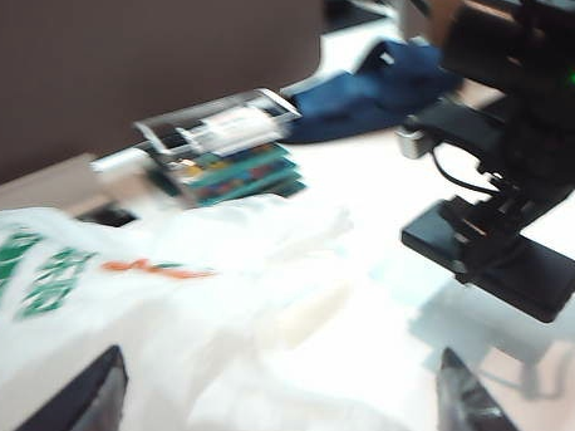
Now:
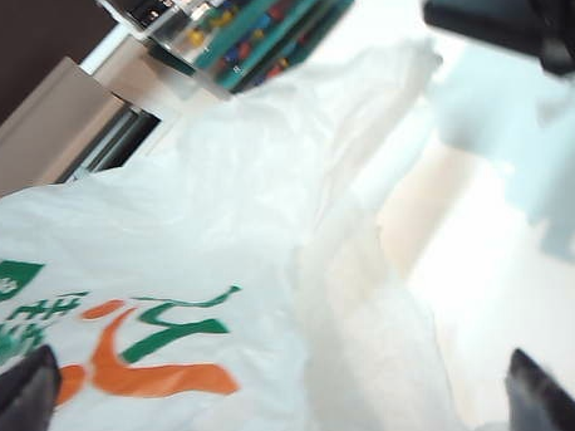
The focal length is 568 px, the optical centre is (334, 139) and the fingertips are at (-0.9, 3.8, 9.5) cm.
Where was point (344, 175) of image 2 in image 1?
[277, 262]
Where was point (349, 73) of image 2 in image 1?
[298, 208]
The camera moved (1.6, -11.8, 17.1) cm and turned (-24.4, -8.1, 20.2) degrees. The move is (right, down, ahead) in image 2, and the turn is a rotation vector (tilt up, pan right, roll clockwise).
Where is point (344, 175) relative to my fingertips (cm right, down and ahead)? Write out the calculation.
Match in image 1: (277, 262)
Lens distortion: small
Corrected for the turn = (277, 262) rotated by (24.4, 8.1, -20.2) degrees = (360, 19)
Shift in y = 19 − 175 = -156 px
Pixels from centre = 19 − 139 = -120 px
Depth = (focal length × move down − pixels from centre × move ahead) ÷ shift = (568 × (-11.8) − (-120) × 17.1) ÷ (-156) = (-6702.4 − (-2052)) ÷ (-156) = -4650.4 ÷ (-156) = 29.8 cm
Right of the camera = (x − centre x) × depth ÷ focal length = (344 − 334) × 29.8 ÷ 568 = 0.5 cm
Down from the camera = (y − centre y) × depth ÷ focal length = (175 − 139) × 29.8 ÷ 568 = 1.9 cm
Offset = (right, down, depth) − fingertips = (0.5, 1.9, 29.8) − (-0.9, 3.8, 9.5) = (1.4, -1.9, 20.3) cm
Would the fingertips close on that exact spot? no
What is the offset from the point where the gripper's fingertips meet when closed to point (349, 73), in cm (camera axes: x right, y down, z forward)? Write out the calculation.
Match in image 1: (298, 208)
Lens distortion: small
Corrected for the turn = (298, 208) rotated by (24.4, 8.1, -20.2) degrees = (361, -41)
Shift in y = -41 − 73 = -114 px
Pixels from centre = -41 − 139 = -180 px
Depth = (focal length × move down − pixels from centre × move ahead) ÷ shift = (568 × (-11.8) − (-180) × 17.1) ÷ (-114) = (-6702.4 − (-3078)) ÷ (-114) = -3624.4 ÷ (-114) = 31.8 cm
Right of the camera = (x − centre x) × depth ÷ focal length = (349 − 334) × 31.8 ÷ 568 = 0.8 cm
Down from the camera = (y − centre y) × depth ÷ focal length = (73 − 139) × 31.8 ÷ 568 = -3.7 cm
Offset = (right, down, depth) − fingertips = (0.8, -3.7, 31.8) − (-0.9, 3.8, 9.5) = (1.7, -7.5, 22.3) cm
Would the fingertips close on that exact spot? no
